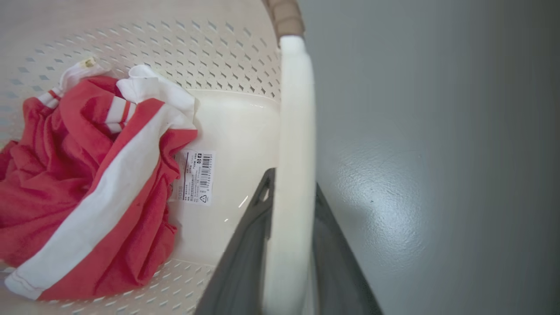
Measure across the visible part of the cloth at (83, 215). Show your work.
Physical span ≈ 17.6 cm
Edges: (66, 298), (112, 78)
Span in the image = √((112 - 66)² + (298 - 78)²) = 225 px
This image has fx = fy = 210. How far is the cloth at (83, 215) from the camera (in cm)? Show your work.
Depth = focal length · physical span / span in the image = 210 · 17.6 / 225 = 16.4 cm
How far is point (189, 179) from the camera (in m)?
0.232
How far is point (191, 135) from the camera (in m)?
0.215
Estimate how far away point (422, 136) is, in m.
0.218
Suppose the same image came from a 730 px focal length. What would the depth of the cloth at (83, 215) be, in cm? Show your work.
Depth = focal length · physical span / span in the image = 730 · 17.6 / 225 = 57.1 cm
